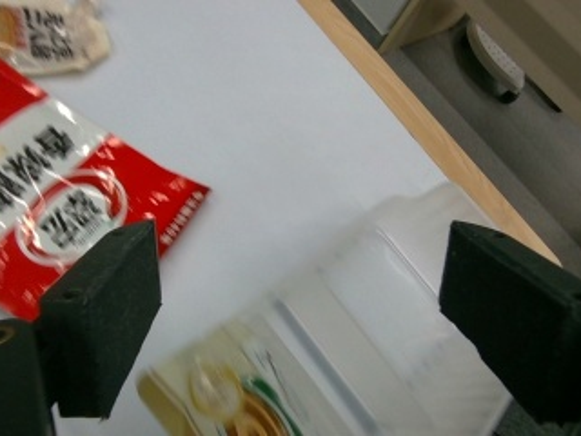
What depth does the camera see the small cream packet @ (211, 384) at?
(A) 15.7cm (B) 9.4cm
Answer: (A) 15.7cm
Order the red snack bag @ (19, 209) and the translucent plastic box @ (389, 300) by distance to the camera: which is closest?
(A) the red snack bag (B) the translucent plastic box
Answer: (A) the red snack bag
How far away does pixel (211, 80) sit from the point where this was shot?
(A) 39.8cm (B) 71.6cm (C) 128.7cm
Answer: (A) 39.8cm
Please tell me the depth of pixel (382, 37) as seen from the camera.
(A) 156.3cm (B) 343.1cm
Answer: (A) 156.3cm
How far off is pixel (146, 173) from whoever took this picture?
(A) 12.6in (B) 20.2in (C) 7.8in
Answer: (A) 12.6in
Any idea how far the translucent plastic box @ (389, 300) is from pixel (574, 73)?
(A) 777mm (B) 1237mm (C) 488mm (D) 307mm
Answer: (B) 1237mm
